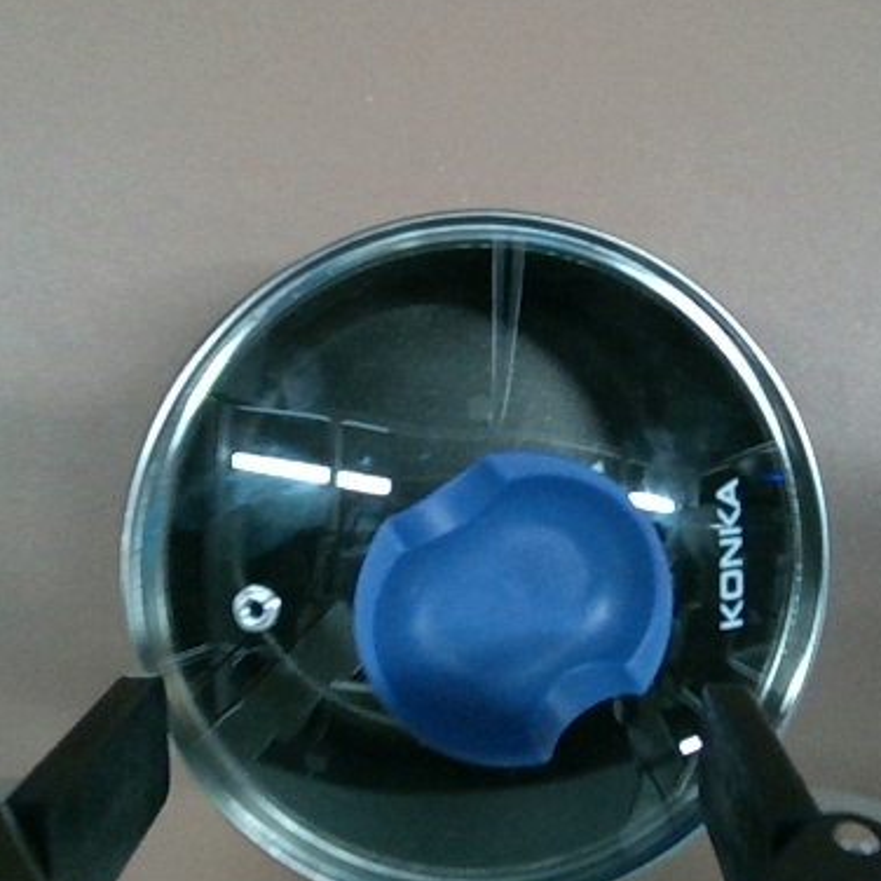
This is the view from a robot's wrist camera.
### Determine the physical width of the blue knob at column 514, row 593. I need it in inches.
It measures about 2.3 inches.

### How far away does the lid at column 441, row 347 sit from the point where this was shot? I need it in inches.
The depth is 10.8 inches.

